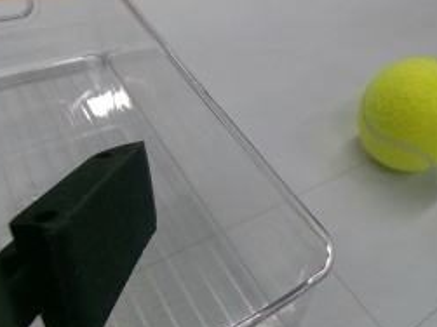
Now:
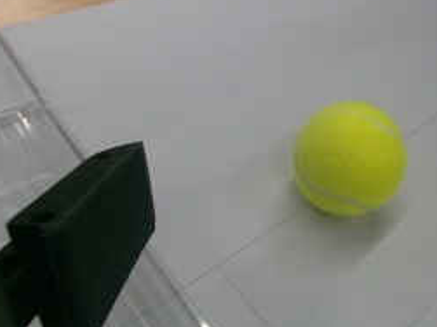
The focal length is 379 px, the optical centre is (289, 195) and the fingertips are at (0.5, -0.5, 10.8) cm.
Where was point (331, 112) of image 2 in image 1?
[403, 63]
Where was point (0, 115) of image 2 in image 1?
[84, 58]
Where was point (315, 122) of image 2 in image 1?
[387, 72]
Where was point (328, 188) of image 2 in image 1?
[395, 135]
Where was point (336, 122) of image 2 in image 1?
[409, 71]
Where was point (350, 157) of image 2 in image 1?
[421, 103]
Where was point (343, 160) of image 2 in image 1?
[414, 106]
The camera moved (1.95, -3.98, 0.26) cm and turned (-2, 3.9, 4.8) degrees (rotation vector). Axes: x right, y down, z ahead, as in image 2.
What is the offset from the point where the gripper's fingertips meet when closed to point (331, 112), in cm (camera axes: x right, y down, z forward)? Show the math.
Match in image 1: (403, 63)
Lens distortion: small
With the camera's turn undone = (403, 63) rotated by (2, -3.9, -4.8) degrees = (365, 42)
Disparity in y = 42 − 112 = -70 px
Pixels from centre = 42 − 195 = -153 px
Depth = (focal length × move down − pixels from centre × move ahead) / disparity = (379 × (-3.98) − (-153) × 0.26) / (-70) = (-1508.42 − (-39.78)) / (-70) = -1468.64 / (-70) = 21.0 cm
Right of the camera = (x − centre x) × depth / focal length = (331 − 289) × 21.0 / 379 = 2.3 cm
Down from the camera = (y − centre y) × depth / focal length = (112 − 195) × 21.0 / 379 = -4.6 cm
Offset = (right, down, depth) − fingertips = (2.3, -4.6, 21.0) − (0.5, -0.5, 10.8) = (1.8, -4.1, 10.2) cm
If I closed now, would that point be between the fingertips? no
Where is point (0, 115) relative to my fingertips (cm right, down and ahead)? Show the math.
Match in image 1: (84, 58)
Lens distortion: small
With the camera's turn undone = (84, 58) rotated by (2, -3.9, -4.8) degrees = (34, 57)
Disparity in y = 57 − 115 = -58 px
Pixels from centre = 57 − 195 = -138 px
Depth = (focal length × move down − pixels from centre × move ahead) / disparity = (379 × (-3.98) − (-138) × 0.26) / (-58) = (-1508.42 − (-35.88)) / (-58) = -1472.54 / (-58) = 25.4 cm
Right of the camera ≈ -19.6 cm
Down from the camera ≈ -5.4 cm
Offset = (right, down, depth) − fingertips = (-19.6, -5.4, 25.4) − (0.5, -0.5, 10.8) = (-20.1, -4.9, 14.6) cm
If I closed now, would that point be between the fingertips? no
